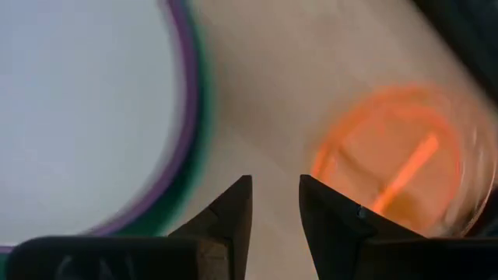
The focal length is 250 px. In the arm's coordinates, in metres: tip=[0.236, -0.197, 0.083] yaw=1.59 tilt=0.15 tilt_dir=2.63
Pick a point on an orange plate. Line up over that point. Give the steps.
Orange plate: at (397, 168)
Spot straight below the gripper: (254, 138)
Error right in the picture ≈ 0.123 m
Error up in the picture ≈ -0.028 m
Picture right, in the arm's axes = (cos(yaw), sin(yaw)) = (cos(1.59), sin(1.59)) = (-0.019, 1.000)
Picture up, in the arm's axes = (-sin(yaw), cos(yaw)) = (-1.000, -0.019)
Move = error right * picture right + error up * picture up = 0.123 * (-0.019, 1.000) + (-0.028) * (-1.000, -0.019) = (0.026, 0.124) m
New position = tip + move = (0.236, -0.197) + (0.026, 0.124) = (0.262, -0.073) m
Length of the move = sqrt(0.026^2 + 0.124^2) = 0.127 m
Lined up to begin with (within 0.02 m)? 0.127 >= 0.02, so no
